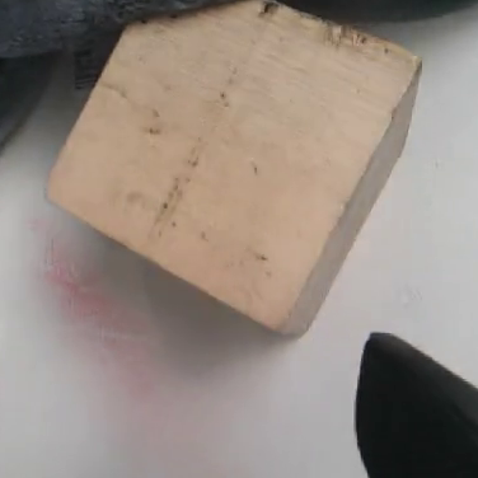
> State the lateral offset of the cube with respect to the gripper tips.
Right by 0.6 inches
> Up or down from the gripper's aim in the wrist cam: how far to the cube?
Up by 1.4 inches
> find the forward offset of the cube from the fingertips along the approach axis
2.4 inches
